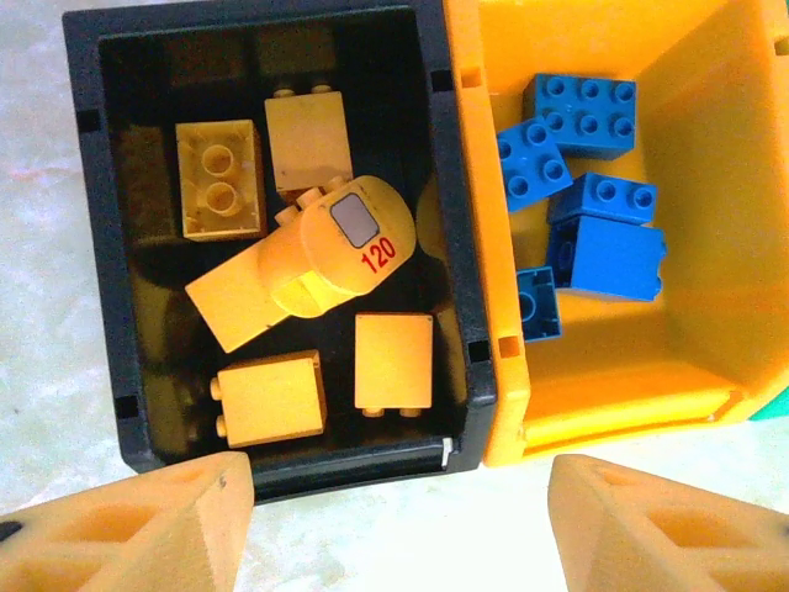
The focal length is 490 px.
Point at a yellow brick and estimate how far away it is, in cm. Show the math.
Pixel: (392, 360)
Edges: (393, 313), (393, 408)
Size in the image = 408 - 313 = 95 px
Physical size ≈ 3.9 cm
Distance from the camera = focal length * physical size / size in the image = 490 * 3.9 / 95 = 20.1 cm
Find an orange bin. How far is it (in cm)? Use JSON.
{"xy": [727, 185], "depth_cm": 19.2}
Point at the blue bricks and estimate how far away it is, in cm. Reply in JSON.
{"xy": [580, 117], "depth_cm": 21.9}
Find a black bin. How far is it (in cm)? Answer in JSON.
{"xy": [454, 185], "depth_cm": 15.7}
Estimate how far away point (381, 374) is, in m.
0.198
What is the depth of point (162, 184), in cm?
18.6
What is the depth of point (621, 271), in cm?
20.7
